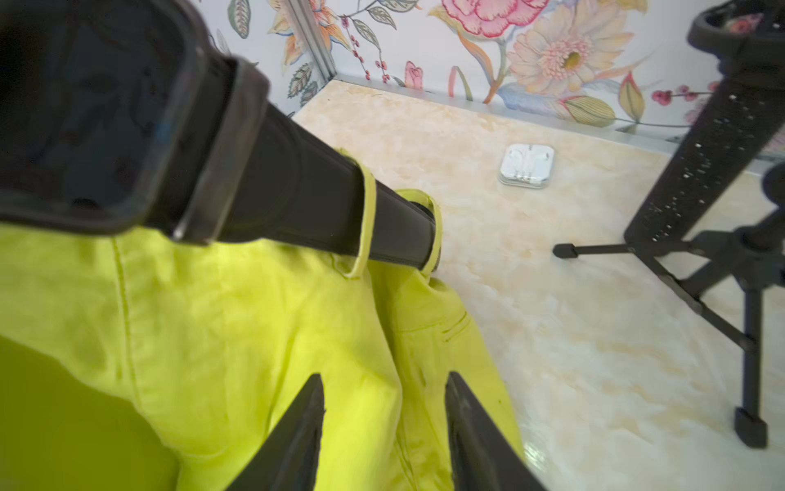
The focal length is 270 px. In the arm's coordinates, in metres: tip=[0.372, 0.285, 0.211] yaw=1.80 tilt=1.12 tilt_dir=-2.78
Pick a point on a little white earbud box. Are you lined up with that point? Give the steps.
Little white earbud box: at (526, 166)
Spot straight below the gripper: (445, 430)
Error right in the picture ≈ 0.140 m
Error up in the picture ≈ 0.259 m
Picture right, in the arm's axes = (cos(yaw), sin(yaw)) = (cos(1.80), sin(1.80)) = (-0.227, 0.974)
Picture up, in the arm's axes = (-sin(yaw), cos(yaw)) = (-0.974, -0.227)
Move = error right * picture right + error up * picture up = 0.140 * (-0.227, 0.974) + 0.259 * (-0.974, -0.227) = (-0.284, 0.078) m
Target = tip + move = (0.372, 0.285) + (-0.284, 0.078) = (0.088, 0.363) m
Distance to move = sqrt((-0.284)^2 + 0.078^2) = 0.295 m
Lined up (within 0.02 m)? 0.295 >= 0.02, so no
